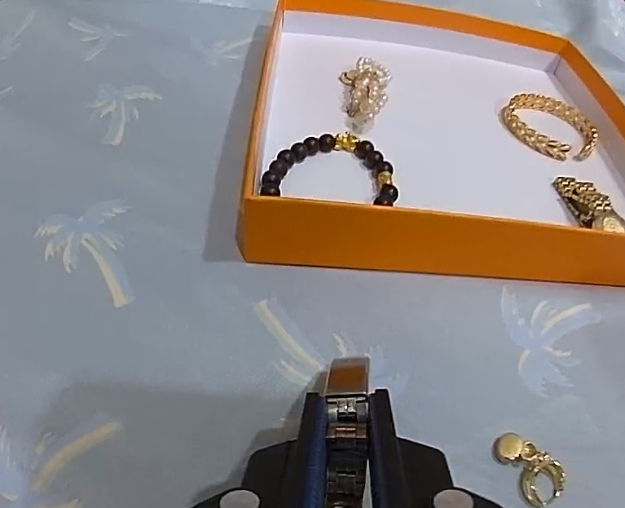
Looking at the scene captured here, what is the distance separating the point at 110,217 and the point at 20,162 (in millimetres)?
66

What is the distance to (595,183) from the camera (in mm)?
238

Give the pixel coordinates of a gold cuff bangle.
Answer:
(548, 124)

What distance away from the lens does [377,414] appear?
10.6 cm

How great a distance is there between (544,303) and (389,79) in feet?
0.510

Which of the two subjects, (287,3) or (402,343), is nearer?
(402,343)

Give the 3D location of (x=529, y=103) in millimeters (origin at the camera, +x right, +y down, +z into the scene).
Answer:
(131, -94, 278)

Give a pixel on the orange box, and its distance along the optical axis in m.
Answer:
[468,240], 0.168 m

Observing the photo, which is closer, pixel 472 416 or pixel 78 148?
pixel 472 416

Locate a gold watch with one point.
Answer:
(591, 205)

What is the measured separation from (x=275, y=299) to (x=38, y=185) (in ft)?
0.394

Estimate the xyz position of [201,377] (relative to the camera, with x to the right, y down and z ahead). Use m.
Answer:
(-0.034, 0.037, 0.146)

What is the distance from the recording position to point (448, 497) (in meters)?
0.074

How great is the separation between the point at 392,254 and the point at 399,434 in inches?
2.49

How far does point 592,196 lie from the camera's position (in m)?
0.209

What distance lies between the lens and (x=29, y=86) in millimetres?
244

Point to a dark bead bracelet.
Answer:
(330,167)

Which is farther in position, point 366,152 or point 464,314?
point 366,152

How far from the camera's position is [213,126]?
0.760ft

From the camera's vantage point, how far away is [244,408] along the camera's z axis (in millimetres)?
141

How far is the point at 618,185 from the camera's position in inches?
9.42
